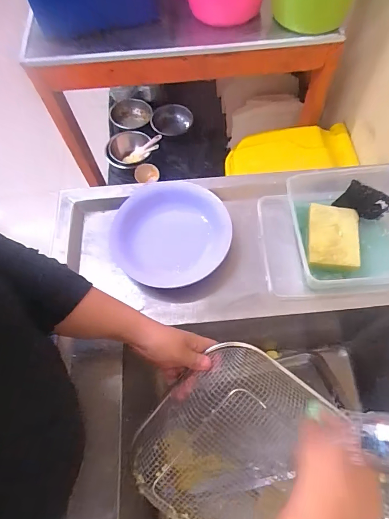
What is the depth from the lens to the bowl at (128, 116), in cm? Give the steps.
Edges: (109, 113), (152, 113)
Real span parallel to the image plane ≈ 20.4 cm
Span in pixels = 152 − 109 = 43 px
Focal length ≈ 340 px
Depth = focal length × real span / span in pixels = 340 × 20.4 / 43 = 161.3 cm
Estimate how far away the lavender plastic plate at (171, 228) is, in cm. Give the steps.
Edges: (108, 234), (232, 234)
Real span parallel to the image plane ≈ 20.8 cm
Span in pixels = 232 − 108 = 124 px
Depth = focal length × real span / span in pixels = 340 × 20.8 / 124 = 57.0 cm
